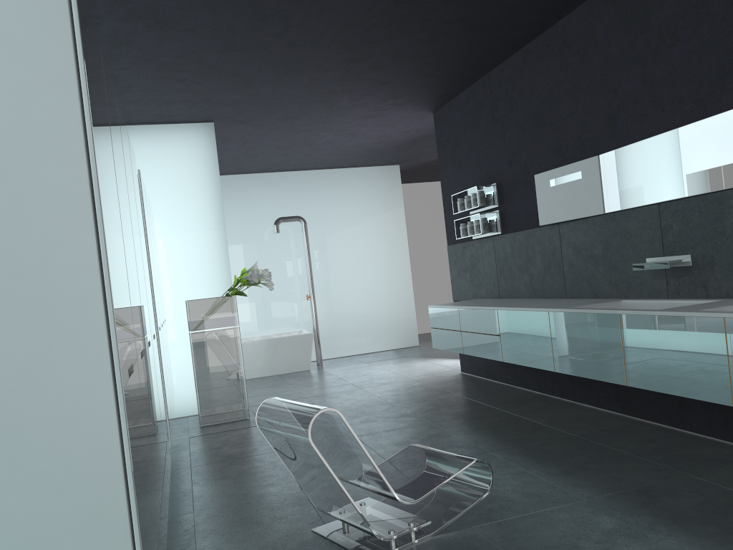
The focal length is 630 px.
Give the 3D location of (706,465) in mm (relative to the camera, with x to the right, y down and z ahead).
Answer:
(2319, 1200, 4324)

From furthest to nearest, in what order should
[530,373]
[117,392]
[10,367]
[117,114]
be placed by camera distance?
1. [530,373]
2. [117,114]
3. [117,392]
4. [10,367]

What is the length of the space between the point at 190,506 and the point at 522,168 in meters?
4.85

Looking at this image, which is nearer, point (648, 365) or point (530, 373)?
point (648, 365)

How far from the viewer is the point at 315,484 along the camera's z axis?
3634 millimetres

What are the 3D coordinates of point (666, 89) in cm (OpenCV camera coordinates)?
(234, -155, 494)

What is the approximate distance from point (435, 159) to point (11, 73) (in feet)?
38.2

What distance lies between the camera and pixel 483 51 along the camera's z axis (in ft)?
22.2

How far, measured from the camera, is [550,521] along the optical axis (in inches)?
145

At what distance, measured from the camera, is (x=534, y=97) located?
6.69 metres

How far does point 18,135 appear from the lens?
183 centimetres

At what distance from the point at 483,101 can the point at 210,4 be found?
12.6 feet

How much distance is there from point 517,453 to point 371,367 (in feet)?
19.2

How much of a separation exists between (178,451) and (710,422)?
15.8 feet

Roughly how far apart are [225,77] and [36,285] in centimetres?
536

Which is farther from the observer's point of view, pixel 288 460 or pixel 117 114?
pixel 288 460

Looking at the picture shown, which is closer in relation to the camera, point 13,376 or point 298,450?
point 13,376

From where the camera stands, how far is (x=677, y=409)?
205 inches

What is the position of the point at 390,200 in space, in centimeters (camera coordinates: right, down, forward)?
(49, -182, 1304)

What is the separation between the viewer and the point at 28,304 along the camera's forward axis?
183 cm

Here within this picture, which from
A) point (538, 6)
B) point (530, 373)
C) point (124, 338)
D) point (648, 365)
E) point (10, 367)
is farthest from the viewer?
point (530, 373)

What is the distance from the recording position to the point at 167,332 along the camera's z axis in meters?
8.12

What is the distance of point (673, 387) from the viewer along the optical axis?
4200 mm
